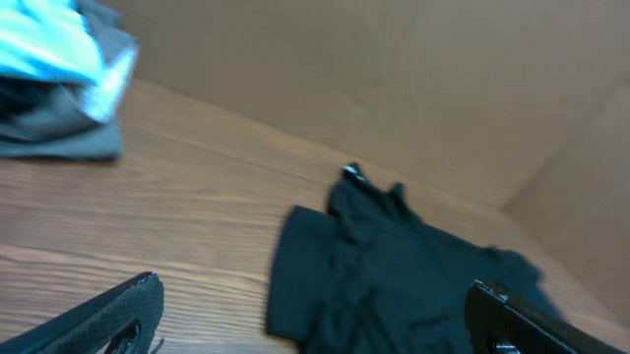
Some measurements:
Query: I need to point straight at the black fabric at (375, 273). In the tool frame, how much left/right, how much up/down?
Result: You'd move 3.0 inches right and 8.6 inches down.
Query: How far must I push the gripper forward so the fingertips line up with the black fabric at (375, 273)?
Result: The black fabric at (375, 273): 9.5 inches.
